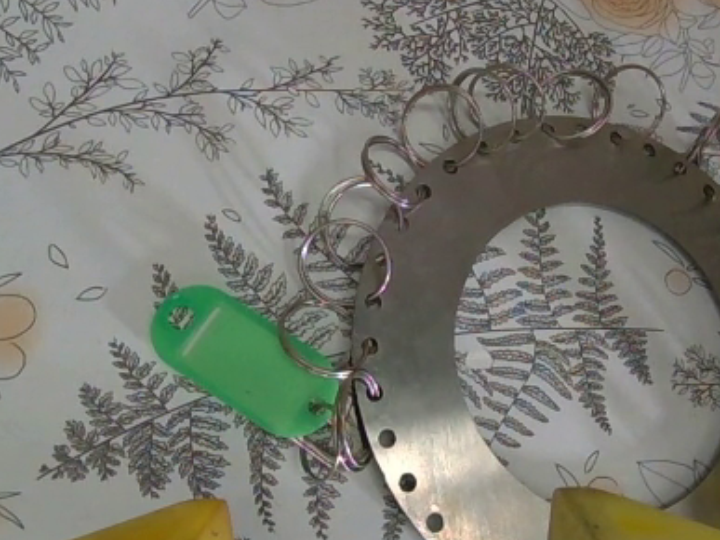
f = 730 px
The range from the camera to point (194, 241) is 18.4 cm.
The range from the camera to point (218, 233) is 18.6 cm.
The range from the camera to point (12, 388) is 16.7 cm.
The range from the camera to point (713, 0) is 24.2 cm.
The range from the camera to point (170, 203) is 18.5 cm.
